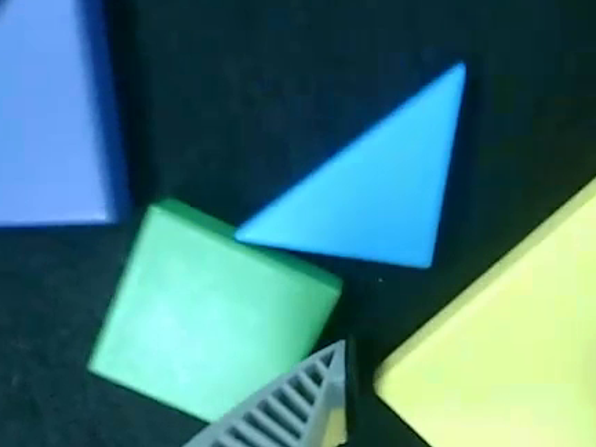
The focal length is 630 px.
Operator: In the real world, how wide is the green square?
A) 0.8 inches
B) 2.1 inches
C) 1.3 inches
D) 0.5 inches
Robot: C
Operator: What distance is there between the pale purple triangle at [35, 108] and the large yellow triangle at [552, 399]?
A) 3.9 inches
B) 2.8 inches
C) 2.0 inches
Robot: A
